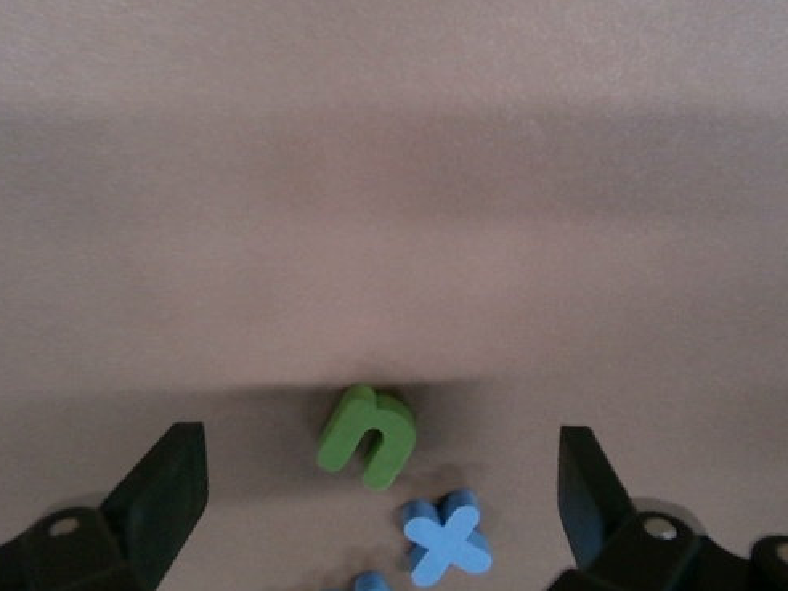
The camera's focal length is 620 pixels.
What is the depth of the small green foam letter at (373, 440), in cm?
17.0
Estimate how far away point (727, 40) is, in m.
0.16
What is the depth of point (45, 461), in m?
0.17
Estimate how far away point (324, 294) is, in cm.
16.6
